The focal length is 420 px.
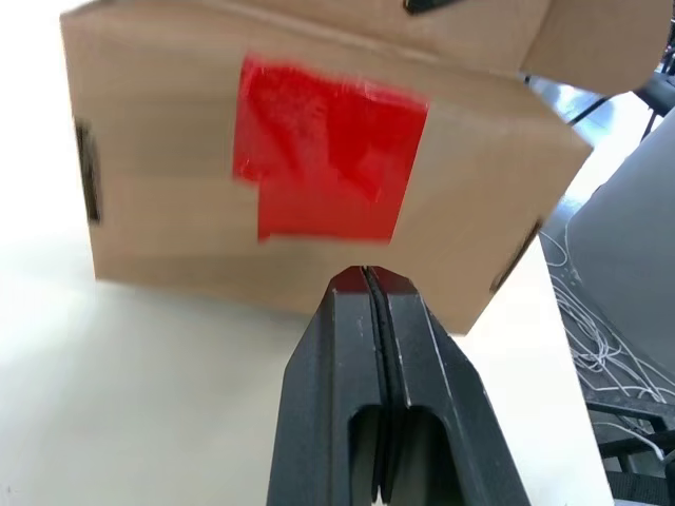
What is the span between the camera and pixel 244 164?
3.86 inches

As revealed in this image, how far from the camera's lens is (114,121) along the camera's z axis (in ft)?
0.309

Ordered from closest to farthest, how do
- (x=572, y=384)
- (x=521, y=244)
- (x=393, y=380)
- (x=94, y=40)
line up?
(x=393, y=380)
(x=94, y=40)
(x=521, y=244)
(x=572, y=384)

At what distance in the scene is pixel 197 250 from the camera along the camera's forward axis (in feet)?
0.377

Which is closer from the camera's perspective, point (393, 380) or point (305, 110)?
point (393, 380)

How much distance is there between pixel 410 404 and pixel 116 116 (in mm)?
88

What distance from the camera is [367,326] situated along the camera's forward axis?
2.67 inches

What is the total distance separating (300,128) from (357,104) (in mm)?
14

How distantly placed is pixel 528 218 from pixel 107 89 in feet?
0.365

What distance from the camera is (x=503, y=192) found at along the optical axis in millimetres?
111

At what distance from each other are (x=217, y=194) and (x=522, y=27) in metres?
0.144

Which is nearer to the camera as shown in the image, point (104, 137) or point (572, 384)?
point (104, 137)

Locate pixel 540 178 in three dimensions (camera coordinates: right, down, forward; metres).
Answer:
(0.054, -0.020, 0.110)

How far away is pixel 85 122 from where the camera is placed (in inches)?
3.70

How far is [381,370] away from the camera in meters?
0.062

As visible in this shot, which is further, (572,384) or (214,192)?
(572,384)

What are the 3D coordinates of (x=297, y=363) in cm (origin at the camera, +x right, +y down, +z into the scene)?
(-0.6, 1.7, 6.6)

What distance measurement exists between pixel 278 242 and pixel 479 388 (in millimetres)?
65

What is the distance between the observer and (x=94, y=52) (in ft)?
0.284

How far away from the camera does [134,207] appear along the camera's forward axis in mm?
108

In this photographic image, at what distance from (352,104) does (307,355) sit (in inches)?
2.23

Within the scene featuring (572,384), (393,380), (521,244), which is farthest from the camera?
(572,384)

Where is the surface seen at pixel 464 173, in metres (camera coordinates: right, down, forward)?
(0.032, -0.021, 0.106)
